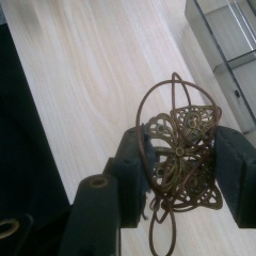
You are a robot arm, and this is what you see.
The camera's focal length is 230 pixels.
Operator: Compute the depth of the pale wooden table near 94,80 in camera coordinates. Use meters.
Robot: about 0.221 m
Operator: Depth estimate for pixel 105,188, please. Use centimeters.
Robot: about 6.8 cm
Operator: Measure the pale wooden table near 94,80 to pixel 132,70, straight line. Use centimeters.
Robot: about 3.7 cm
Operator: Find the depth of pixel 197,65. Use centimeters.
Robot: about 20.9 cm
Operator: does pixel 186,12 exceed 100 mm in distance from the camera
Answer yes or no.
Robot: yes
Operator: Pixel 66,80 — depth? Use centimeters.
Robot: about 22.5 cm
